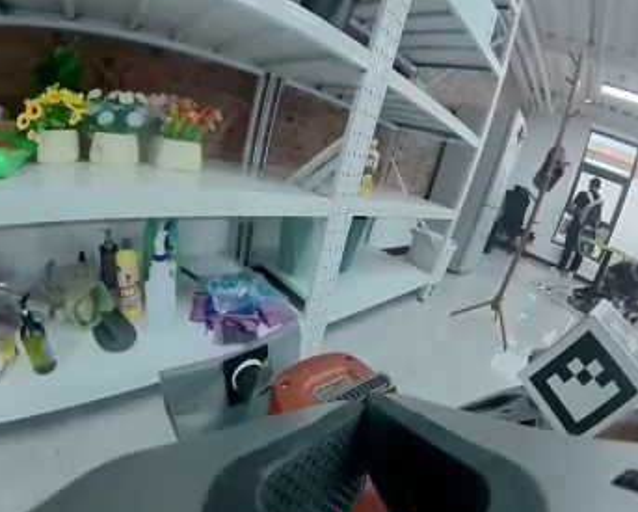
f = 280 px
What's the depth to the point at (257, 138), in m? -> 1.17 metres
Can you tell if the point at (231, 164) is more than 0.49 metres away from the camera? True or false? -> true
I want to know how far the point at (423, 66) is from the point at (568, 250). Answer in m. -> 4.08 metres
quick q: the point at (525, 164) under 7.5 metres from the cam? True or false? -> true
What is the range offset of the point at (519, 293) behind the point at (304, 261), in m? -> 1.04 metres
